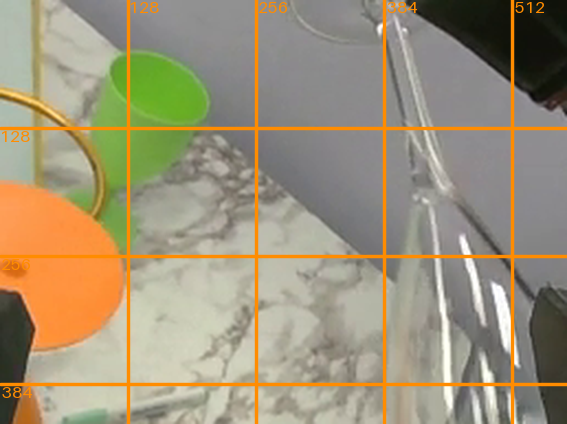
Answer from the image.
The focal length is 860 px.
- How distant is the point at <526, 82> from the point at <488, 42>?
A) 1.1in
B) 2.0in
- A
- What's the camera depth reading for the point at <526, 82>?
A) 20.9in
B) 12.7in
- B
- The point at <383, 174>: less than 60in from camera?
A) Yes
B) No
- A
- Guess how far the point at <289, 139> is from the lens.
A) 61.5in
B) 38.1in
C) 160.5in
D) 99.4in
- B
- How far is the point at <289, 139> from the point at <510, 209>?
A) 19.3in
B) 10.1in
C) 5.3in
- B
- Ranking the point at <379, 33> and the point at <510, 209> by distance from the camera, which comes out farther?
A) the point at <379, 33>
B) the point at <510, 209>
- B
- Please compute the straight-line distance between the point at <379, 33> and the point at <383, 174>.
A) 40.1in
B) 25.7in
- B
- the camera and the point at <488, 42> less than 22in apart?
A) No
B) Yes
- B
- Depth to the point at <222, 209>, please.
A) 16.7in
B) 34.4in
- B
